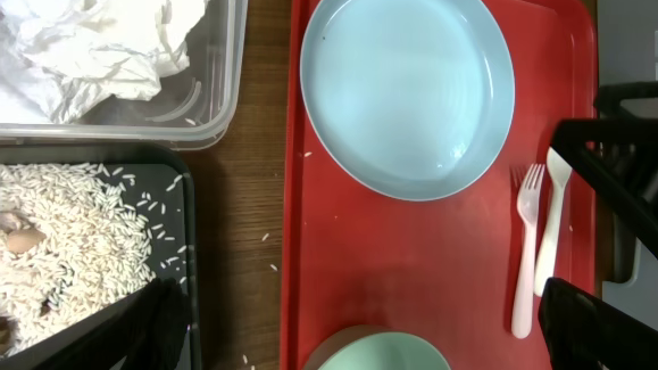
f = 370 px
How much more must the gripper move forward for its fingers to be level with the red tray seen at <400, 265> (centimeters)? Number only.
16.1
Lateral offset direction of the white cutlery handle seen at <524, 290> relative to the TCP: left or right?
right
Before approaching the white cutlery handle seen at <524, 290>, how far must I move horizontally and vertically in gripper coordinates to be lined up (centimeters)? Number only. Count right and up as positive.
(14.5, -17.4)
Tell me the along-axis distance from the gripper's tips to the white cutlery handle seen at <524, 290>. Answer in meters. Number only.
0.178
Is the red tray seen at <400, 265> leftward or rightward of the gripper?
right
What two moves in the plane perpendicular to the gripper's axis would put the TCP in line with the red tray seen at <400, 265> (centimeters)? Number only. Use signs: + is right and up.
(3.0, -13.0)
